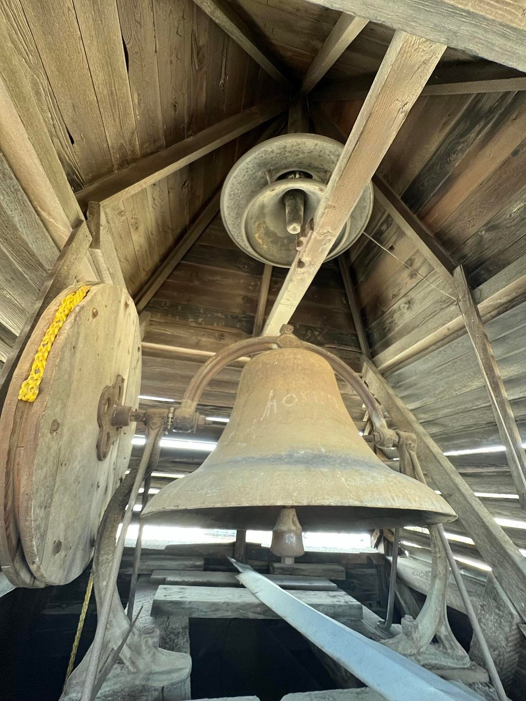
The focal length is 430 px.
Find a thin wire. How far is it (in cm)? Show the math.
Position in the image: (409, 266)
Edge pixels: (363, 232), (455, 301)
Size in pixels = √((455 - 363)² + (301 - 232)²) = 115 px
Real size ≈ 48.5 cm
Distance = focal length × real size / size in pixels = 430 × 48.5 / 115 = 181.3 cm
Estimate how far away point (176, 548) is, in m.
2.258
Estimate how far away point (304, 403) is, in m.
1.100
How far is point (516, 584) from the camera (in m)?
1.394
